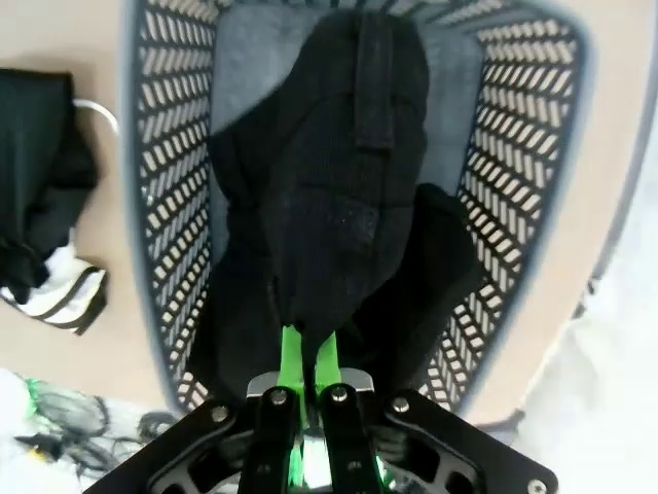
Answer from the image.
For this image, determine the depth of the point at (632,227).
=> 112.9 centimeters
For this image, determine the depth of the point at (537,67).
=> 17.5 centimeters
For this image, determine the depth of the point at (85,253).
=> 32.2 centimeters
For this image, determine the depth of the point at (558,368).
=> 142.0 centimeters
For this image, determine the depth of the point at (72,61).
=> 23.1 centimeters
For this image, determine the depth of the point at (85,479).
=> 81.8 centimeters
